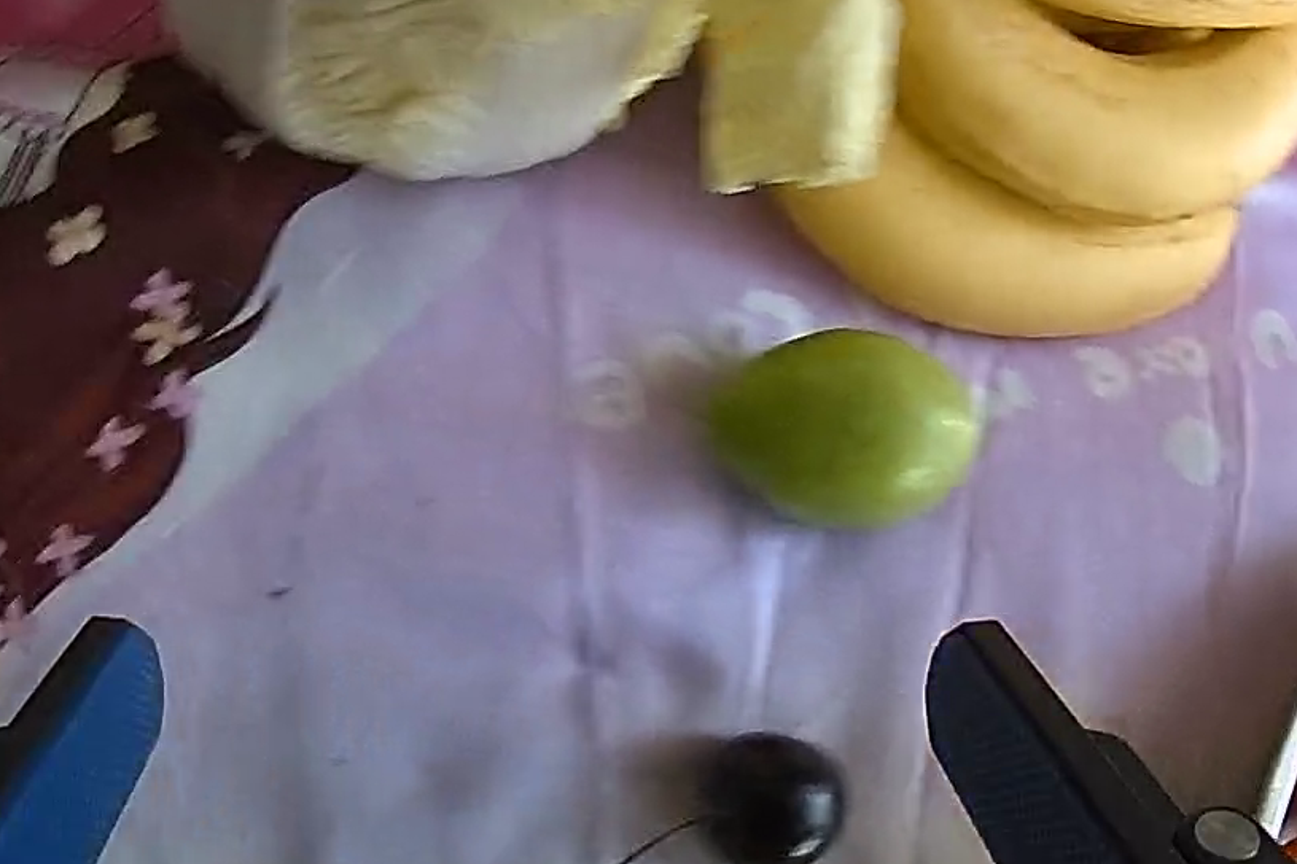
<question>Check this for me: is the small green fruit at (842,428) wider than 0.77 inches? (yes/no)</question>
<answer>Yes.</answer>
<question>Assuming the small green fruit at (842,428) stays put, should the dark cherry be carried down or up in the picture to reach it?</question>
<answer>up</answer>
